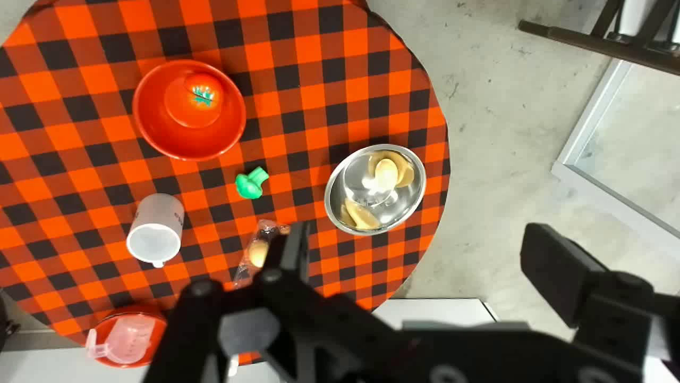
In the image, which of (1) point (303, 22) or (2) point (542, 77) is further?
(2) point (542, 77)

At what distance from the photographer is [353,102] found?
704 millimetres

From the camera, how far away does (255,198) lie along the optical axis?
28.08 inches

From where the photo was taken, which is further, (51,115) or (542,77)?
(542,77)

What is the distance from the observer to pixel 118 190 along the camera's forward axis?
0.686 m

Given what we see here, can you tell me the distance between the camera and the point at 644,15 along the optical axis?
1104mm

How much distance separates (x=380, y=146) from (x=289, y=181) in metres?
0.191

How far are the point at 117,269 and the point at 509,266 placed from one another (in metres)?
2.137

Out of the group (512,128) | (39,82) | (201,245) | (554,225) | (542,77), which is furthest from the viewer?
(554,225)

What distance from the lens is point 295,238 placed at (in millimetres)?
140

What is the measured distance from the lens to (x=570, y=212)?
2.190 meters

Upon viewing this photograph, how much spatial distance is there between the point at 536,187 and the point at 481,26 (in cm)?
93.8

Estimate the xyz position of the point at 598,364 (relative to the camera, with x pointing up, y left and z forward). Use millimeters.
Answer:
(-33, -50, 75)

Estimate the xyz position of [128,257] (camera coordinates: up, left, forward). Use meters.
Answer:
(-0.127, 0.416, 0.762)

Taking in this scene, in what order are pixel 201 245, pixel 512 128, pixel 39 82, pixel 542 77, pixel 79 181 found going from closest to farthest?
pixel 39 82
pixel 79 181
pixel 201 245
pixel 542 77
pixel 512 128

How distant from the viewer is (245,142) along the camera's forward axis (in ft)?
2.280

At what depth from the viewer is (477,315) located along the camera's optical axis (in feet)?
7.868

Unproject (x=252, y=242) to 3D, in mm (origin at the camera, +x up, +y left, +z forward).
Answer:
(-101, 180, 786)

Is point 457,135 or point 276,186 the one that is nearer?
point 276,186

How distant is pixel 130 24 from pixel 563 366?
65.5 centimetres

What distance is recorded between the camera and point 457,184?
188.3 cm

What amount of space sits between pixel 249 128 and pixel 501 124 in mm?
1402

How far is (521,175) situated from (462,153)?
0.390 metres
